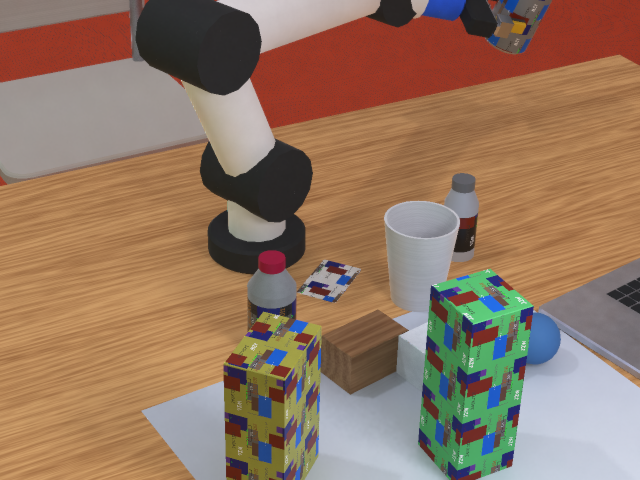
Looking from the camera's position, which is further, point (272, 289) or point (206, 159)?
point (206, 159)

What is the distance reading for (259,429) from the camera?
114.7cm

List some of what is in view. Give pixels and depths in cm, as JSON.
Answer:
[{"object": "box", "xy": [473, 374], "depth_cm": 115.9}, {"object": "block", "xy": [361, 351], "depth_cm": 133.6}]

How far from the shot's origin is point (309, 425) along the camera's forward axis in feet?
3.97

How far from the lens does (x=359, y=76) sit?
3709mm

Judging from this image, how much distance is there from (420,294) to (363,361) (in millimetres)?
168

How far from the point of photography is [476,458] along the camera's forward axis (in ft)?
4.01

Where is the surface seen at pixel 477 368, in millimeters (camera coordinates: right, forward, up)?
(150, 1158, -122)

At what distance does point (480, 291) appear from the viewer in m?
1.17

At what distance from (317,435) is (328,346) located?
138 mm

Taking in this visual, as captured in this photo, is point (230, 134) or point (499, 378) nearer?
point (499, 378)

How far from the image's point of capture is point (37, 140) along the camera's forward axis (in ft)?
7.52

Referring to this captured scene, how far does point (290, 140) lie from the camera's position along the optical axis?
188.6 centimetres

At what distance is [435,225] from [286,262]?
0.20 metres

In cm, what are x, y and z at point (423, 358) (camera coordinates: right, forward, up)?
(11.4, 133.8, -13.1)

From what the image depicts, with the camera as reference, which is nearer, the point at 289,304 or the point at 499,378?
the point at 499,378

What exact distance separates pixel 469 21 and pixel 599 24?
8.169 feet

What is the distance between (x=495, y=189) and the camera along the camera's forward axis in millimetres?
1766
